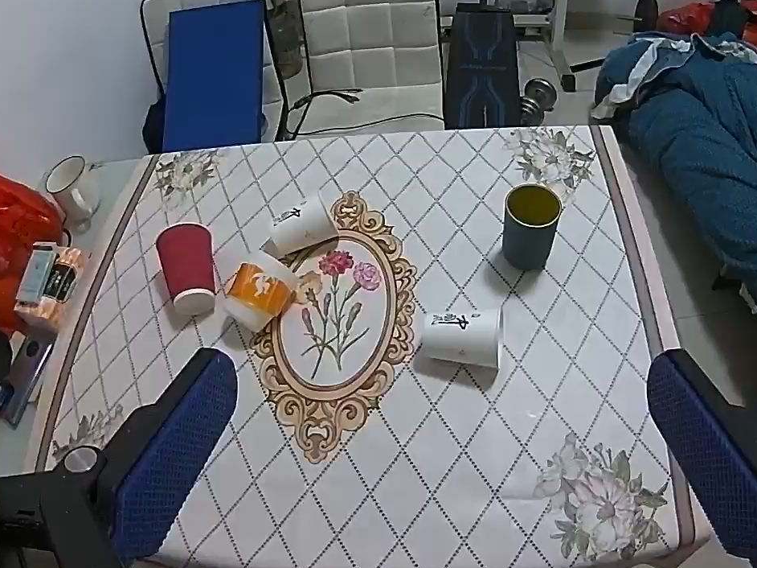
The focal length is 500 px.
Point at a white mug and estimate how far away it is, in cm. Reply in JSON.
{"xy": [72, 183], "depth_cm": 69.6}
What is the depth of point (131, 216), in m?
0.76
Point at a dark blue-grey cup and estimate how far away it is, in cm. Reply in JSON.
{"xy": [530, 225], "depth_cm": 59.1}
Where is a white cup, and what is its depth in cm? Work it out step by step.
Position in the image: (462, 336)
Edges: (420, 333), (501, 340)
Span in the image = sqrt((501 - 420)^2 + (340 - 333)^2) = 81 px
Actual span ≈ 9.2 cm
Depth = focal length * actual span / span in the image = 500 * 9.2 / 81 = 56.8 cm
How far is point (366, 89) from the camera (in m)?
1.48
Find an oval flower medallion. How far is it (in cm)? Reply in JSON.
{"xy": [333, 320], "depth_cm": 62.8}
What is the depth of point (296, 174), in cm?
80.9
